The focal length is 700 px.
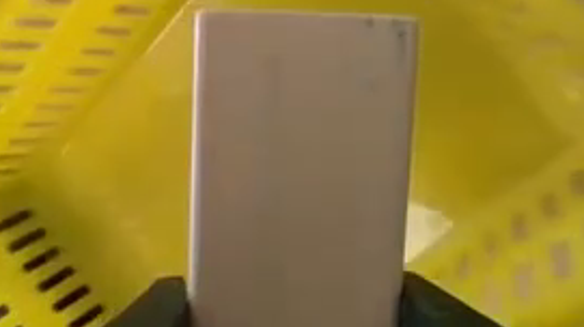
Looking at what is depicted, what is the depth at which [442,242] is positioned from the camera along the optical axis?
16.4 cm

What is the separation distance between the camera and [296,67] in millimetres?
92

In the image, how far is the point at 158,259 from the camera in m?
0.19

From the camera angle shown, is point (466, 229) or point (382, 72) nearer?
point (382, 72)

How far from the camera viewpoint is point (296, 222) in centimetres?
9.4

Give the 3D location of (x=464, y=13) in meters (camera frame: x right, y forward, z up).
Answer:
(0.036, 0.153, 0.031)

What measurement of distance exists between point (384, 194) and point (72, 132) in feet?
0.42

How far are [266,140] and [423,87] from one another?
76 millimetres

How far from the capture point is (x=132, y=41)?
0.18 meters

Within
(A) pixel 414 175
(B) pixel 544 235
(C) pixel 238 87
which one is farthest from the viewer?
(A) pixel 414 175

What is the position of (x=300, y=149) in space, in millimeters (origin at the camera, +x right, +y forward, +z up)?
(1, 93, 2)

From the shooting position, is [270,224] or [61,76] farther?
[61,76]

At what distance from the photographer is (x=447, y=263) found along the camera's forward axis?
0.525 feet

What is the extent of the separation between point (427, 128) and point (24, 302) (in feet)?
0.39

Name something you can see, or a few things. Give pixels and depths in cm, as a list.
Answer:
- yellow bin (67, 166): 19.9 cm
- upright tan wooden bar (307, 218): 9.4 cm

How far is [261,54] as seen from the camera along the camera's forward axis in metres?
0.09

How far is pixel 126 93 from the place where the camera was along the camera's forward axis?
18.8 centimetres

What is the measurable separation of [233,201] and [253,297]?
0.044 ft
